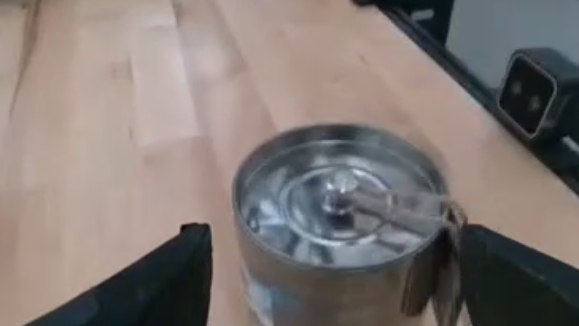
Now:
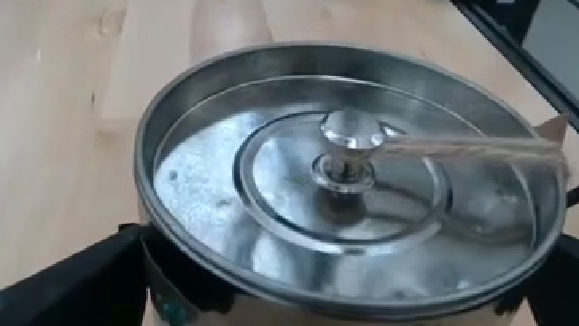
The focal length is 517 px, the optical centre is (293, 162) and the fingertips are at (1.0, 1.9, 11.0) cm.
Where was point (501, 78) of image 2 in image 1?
[423, 70]
